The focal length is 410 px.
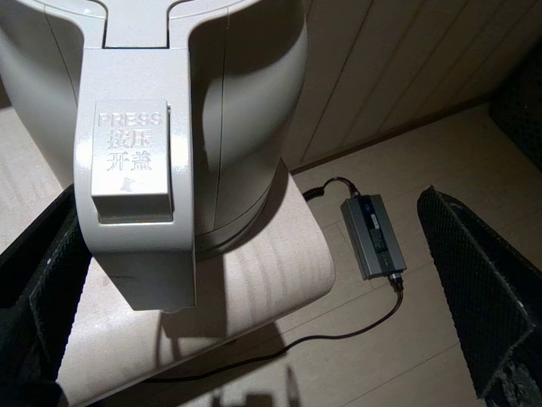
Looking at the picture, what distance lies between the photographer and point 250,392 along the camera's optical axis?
0.956 m

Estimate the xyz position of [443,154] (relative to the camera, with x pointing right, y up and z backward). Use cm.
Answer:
(51.9, 14.9, -130.7)

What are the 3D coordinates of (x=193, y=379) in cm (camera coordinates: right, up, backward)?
(-18.4, -41.3, -94.1)

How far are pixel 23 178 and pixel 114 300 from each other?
10.7 cm

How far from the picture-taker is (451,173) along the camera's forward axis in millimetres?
1285

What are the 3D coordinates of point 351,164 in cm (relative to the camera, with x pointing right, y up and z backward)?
(23.4, 11.5, -125.0)

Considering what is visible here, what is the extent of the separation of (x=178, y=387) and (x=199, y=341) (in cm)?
74.1

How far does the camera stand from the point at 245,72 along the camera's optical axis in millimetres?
156

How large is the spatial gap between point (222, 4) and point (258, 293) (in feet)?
0.679

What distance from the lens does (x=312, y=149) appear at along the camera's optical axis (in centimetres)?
113.8

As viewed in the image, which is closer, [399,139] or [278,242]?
[278,242]

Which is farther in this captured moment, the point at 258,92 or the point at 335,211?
the point at 335,211

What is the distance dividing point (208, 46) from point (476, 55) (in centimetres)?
111.2

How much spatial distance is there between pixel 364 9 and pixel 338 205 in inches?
22.94

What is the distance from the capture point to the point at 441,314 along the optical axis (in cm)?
110.2

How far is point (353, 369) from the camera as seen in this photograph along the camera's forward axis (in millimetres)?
1016

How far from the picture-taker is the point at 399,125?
4.161 ft

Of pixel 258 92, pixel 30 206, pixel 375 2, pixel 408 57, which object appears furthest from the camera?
pixel 408 57

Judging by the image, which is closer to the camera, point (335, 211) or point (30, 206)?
point (30, 206)

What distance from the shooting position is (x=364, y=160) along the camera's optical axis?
1.261 meters

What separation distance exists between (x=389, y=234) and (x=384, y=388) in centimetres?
37.9

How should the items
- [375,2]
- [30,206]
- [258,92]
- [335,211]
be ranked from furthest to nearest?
1. [335,211]
2. [375,2]
3. [30,206]
4. [258,92]

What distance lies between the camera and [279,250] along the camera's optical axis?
0.992 feet
